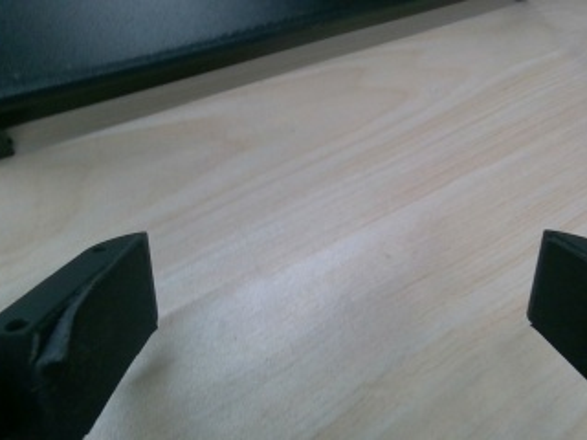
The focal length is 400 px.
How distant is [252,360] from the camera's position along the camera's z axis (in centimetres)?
13.1

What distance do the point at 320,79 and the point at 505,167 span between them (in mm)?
108

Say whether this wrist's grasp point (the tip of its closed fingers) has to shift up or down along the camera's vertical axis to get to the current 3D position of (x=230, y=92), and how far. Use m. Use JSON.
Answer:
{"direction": "up", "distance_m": 0.073}

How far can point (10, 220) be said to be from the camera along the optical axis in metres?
0.15

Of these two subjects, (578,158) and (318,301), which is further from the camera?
(578,158)

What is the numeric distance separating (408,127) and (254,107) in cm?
8.1

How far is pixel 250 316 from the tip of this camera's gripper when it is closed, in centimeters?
4.6

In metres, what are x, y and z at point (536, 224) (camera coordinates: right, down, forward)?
(0.112, 0.002, 0.180)

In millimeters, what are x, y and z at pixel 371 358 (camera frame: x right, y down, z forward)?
(27, 48, 136)

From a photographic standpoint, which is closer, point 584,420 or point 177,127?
point 584,420

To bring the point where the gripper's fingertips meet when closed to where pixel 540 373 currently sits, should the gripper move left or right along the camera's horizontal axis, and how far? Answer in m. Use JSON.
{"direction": "right", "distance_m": 0.077}

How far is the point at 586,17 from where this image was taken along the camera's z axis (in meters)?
0.31

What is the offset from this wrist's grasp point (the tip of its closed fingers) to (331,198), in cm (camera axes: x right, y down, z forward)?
(0.4, -1.7, 6.0)

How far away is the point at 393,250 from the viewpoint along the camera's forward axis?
16.2cm

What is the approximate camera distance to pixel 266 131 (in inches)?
7.65

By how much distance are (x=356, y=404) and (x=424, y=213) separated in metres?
0.09

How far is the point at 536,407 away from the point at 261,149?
0.487 ft

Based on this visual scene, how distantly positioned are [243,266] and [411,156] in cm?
10.1

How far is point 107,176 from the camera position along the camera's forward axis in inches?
6.62

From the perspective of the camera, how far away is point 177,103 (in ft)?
0.65

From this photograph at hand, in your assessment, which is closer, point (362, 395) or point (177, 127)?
point (362, 395)

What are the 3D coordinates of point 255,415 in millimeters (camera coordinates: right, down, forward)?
(-11, 60, 122)

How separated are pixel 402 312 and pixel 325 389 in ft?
0.13

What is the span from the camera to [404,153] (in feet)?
0.64

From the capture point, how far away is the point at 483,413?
130mm
